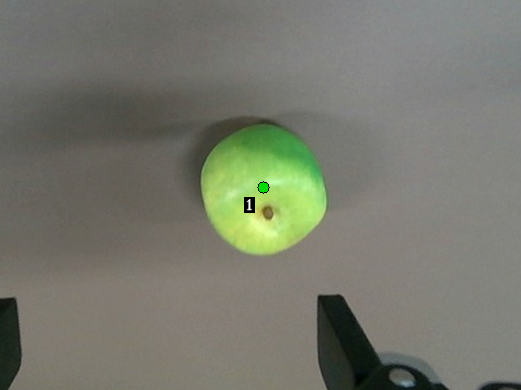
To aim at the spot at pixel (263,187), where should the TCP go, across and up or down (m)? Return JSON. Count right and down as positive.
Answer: {"right_m": 0.050, "down_m": -0.002}
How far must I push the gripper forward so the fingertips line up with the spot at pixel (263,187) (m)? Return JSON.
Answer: {"result_m": 0.145}
